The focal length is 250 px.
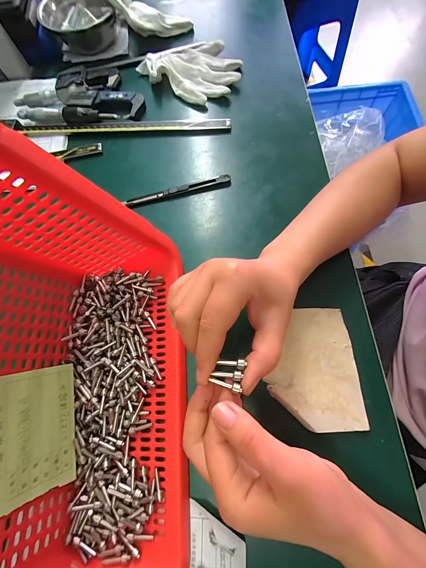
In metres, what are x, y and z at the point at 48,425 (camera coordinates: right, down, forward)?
(-0.140, 0.120, 0.211)

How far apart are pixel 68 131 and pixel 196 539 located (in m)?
0.50

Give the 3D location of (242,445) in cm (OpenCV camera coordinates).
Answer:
(1.7, 9.2, 14.1)

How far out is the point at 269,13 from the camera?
403 millimetres

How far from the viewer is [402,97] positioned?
63.6cm

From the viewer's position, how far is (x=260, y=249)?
0.29m

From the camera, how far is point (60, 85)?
0.36 metres

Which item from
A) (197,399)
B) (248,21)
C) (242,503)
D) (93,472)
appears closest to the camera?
(242,503)

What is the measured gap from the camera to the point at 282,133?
336 mm

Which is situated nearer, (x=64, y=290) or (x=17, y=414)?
(x=17, y=414)

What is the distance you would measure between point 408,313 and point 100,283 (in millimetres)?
369

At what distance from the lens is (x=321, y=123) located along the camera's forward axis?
2.119 feet

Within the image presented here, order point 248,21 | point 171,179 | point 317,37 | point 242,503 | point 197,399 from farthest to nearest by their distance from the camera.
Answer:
point 317,37
point 248,21
point 171,179
point 197,399
point 242,503

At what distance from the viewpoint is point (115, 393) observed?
0.23 m

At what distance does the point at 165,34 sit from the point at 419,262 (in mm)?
553

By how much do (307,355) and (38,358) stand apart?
0.24m

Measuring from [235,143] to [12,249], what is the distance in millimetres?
287

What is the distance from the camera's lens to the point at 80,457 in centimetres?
21.8

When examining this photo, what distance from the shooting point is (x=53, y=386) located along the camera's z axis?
21.8 cm

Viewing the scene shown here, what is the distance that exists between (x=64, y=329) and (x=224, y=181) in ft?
0.81

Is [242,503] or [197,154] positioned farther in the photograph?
[197,154]

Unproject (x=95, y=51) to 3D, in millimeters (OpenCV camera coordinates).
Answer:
(-191, -377, 403)

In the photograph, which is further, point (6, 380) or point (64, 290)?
point (64, 290)
